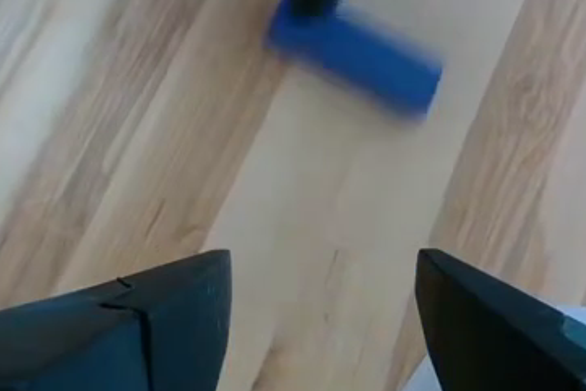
(1) Sideways adjustment for the blue bar? Report lengths in inches. Answer in a sentence.
Solution: I need to move sideways to line up with the blue bar, and the move is 0.9 in to the right.
(2) Quick one: in the hand's frame, is the blue bar up or down from the tool line, and how far? Report lengths in inches. Answer in a sentence.
Solution: The vertical component of the blue bar's offset from the gripper axis, in the wrist image, is 1.2 in up.
(3) How far forward, along the gripper's axis, is the blue bar from the tips of the jaws? Report lengths in inches. Answer in a sentence.
Solution: The forward distance from the fingertips along the approach axis to the blue bar is 5.4 in.
